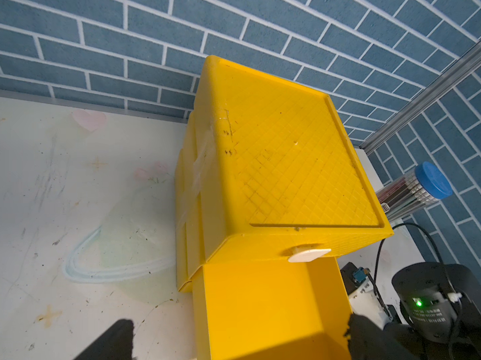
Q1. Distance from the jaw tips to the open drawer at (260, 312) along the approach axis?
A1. approximately 5.4 inches

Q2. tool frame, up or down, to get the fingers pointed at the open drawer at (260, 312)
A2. down

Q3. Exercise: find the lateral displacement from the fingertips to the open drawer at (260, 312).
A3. 1.0 inches right

